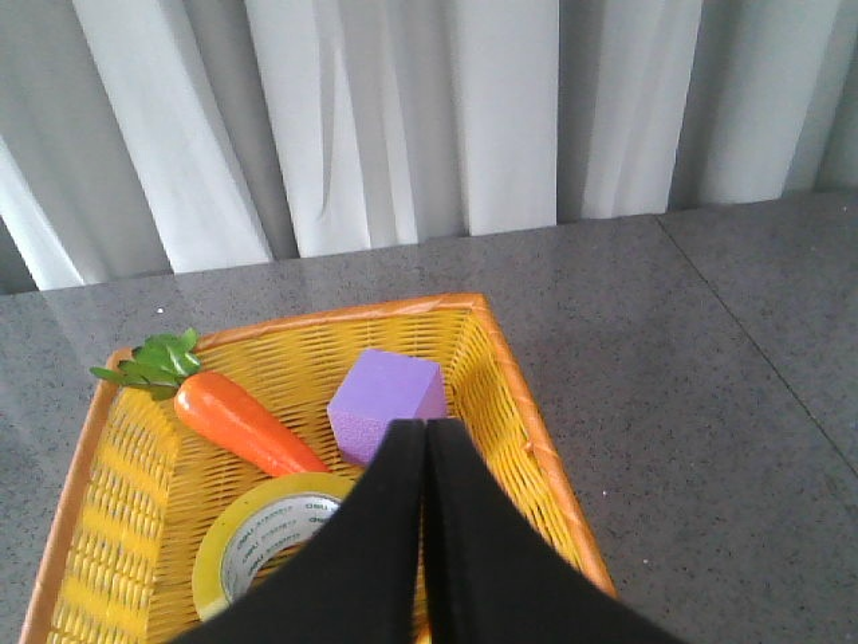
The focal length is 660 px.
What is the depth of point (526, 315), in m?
0.596
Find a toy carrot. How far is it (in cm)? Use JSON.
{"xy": [209, 403], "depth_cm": 44.9}
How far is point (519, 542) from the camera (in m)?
0.075
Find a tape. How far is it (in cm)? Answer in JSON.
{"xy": [282, 513], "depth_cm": 40.1}
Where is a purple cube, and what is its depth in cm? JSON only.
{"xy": [389, 385], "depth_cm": 44.5}
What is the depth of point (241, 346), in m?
0.497
